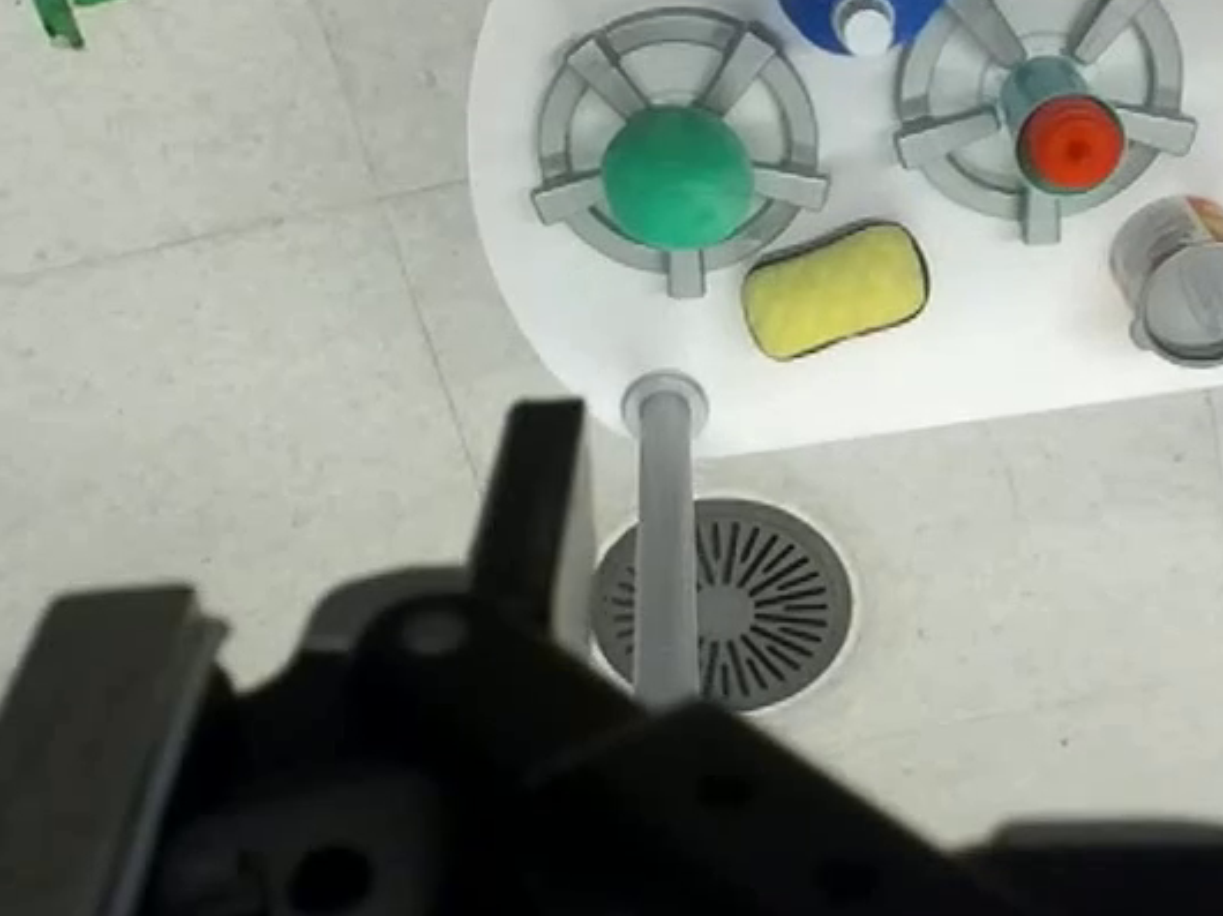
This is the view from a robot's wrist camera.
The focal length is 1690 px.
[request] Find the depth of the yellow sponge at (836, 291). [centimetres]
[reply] I'd estimate 82.5cm.
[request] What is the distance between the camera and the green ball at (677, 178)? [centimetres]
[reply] I'd estimate 77.4cm.
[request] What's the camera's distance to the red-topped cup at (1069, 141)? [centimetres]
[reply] Looks like 74.7cm.
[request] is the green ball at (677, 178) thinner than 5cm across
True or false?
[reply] False
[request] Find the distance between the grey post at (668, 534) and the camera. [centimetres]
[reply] The depth is 80.4cm.
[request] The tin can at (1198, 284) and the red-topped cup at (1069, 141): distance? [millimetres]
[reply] It's about 118mm.
